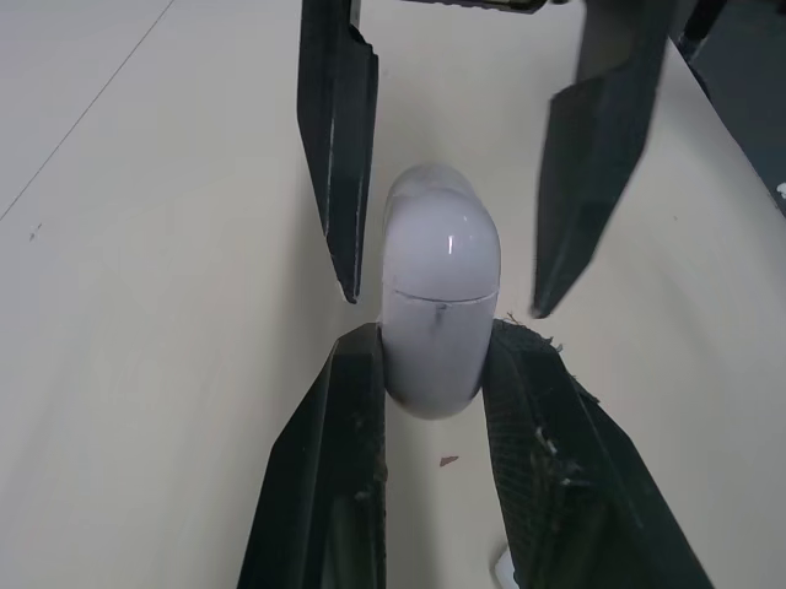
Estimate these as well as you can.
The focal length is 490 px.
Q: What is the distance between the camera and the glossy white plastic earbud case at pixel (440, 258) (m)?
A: about 0.073 metres
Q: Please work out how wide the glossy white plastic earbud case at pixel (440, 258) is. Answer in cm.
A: about 1.8 centimetres
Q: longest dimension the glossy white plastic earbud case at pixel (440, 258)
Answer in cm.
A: about 4.5 centimetres
